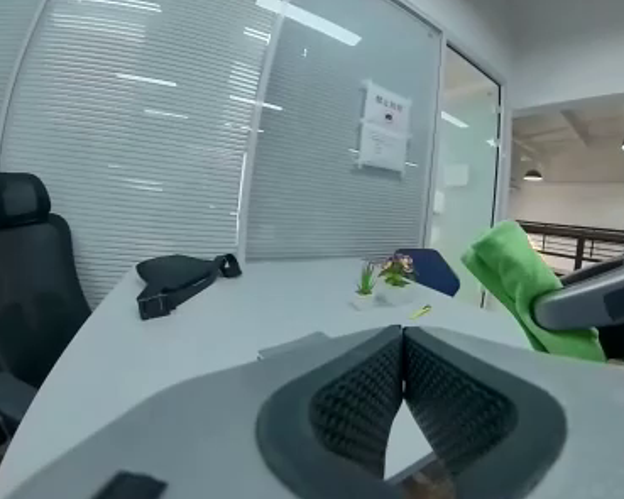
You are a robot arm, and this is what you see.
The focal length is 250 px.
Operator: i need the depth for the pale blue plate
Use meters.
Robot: I'd need a view that shows the pale blue plate, and this one doesn't.
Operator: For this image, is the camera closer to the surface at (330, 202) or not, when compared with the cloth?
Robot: No.
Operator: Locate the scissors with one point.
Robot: I can't spot any scissors.
